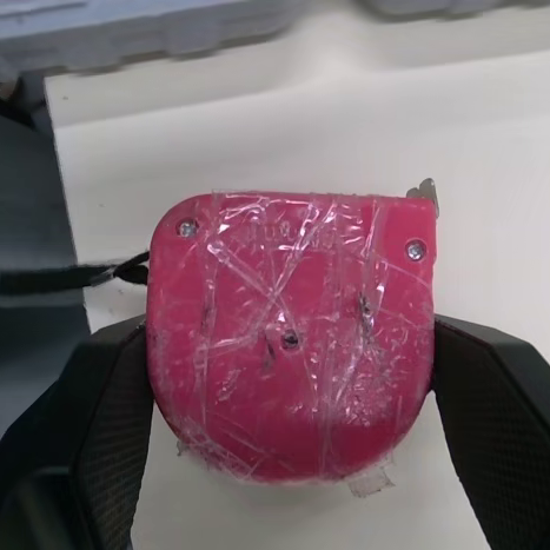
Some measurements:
For my lab report, what is the width of the pink tape measure at pixel x=292, y=317? Roughly is fine.
5 centimetres
Quick one: depth of the pink tape measure at pixel x=292, y=317? Roughly is fine.
9 centimetres
